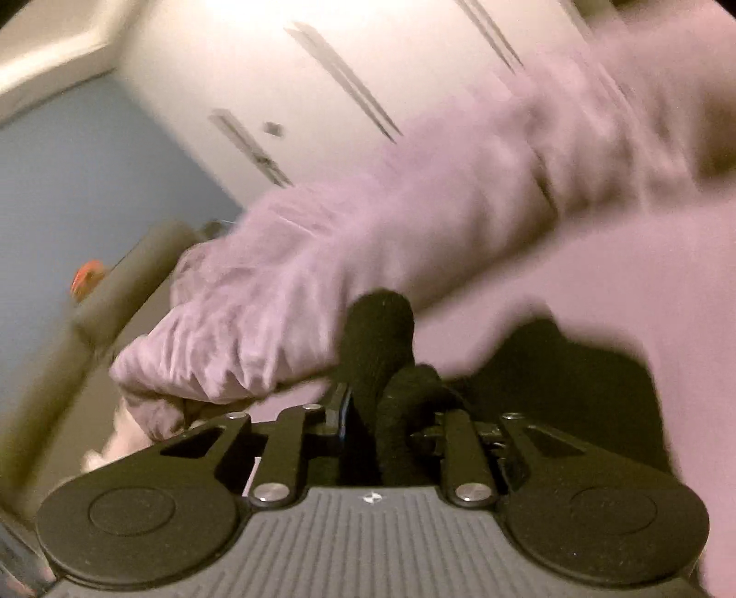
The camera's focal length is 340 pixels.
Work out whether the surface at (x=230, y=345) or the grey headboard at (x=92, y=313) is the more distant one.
The grey headboard at (x=92, y=313).

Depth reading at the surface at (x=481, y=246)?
36.8cm.

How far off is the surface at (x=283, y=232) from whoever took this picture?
82.6cm.

